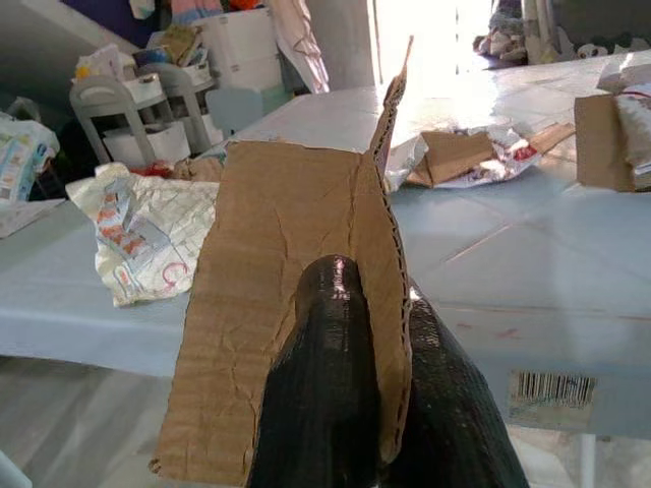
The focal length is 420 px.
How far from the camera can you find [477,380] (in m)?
0.065

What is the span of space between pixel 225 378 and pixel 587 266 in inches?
8.22

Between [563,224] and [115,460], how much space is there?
1122 millimetres

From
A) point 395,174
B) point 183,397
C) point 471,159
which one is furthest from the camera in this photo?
point 471,159

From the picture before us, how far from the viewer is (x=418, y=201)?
33.6cm

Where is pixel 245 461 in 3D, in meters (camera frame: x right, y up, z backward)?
(-0.023, -0.061, -0.115)

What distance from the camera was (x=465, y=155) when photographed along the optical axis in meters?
0.377

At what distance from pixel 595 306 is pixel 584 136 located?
155mm

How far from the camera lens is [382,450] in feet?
0.202

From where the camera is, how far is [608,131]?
0.292 metres

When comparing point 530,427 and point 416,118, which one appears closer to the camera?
point 530,427

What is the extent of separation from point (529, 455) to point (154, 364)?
88.4 cm

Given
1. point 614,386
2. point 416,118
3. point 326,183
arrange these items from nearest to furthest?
1. point 326,183
2. point 614,386
3. point 416,118

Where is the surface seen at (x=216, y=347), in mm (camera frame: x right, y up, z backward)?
(-33, -31, -123)

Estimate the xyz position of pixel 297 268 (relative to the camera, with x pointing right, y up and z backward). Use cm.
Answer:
(-1.0, -0.8, -13.1)

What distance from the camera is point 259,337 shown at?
0.123 m

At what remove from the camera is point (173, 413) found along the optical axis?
0.391 feet

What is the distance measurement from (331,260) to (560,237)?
0.220 metres

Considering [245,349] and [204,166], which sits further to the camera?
[204,166]

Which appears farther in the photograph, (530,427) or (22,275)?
(22,275)

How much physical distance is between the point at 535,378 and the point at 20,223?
146.3 centimetres

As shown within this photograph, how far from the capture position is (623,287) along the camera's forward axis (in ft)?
0.693

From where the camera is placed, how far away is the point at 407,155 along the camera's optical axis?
1.132ft
